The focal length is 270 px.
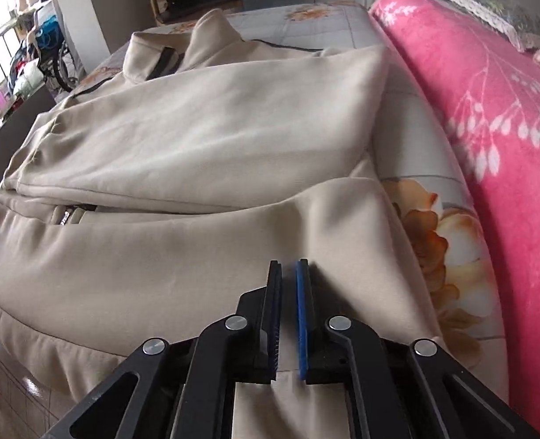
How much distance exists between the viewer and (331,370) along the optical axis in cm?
6.6

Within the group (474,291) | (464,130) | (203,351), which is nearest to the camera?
(203,351)

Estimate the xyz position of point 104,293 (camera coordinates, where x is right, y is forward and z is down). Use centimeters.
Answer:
(-9.5, 13.0, 4.2)

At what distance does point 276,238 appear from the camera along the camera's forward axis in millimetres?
127

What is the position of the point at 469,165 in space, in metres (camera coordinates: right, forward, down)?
(0.147, 0.158, -0.038)

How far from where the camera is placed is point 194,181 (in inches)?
5.77

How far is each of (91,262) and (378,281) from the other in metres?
0.16

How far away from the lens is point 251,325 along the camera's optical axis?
0.267ft

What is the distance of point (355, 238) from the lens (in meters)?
0.11

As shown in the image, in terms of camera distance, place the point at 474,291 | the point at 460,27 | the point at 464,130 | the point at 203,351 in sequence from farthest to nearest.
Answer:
the point at 460,27 > the point at 464,130 > the point at 474,291 > the point at 203,351

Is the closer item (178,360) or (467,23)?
(178,360)

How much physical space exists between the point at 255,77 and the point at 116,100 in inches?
6.53

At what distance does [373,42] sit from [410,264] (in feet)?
0.97

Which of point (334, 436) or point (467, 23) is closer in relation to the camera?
point (334, 436)

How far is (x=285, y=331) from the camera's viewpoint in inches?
4.16

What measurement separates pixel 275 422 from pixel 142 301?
86 mm

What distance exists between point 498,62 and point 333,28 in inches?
9.17

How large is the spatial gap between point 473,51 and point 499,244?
0.23 metres

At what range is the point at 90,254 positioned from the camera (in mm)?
143

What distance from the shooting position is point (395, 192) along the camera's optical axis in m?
0.13

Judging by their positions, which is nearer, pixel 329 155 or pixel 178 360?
pixel 178 360

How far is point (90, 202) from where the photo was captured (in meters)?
0.17

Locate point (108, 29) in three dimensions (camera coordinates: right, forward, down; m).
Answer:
(-0.973, 1.069, -1.060)
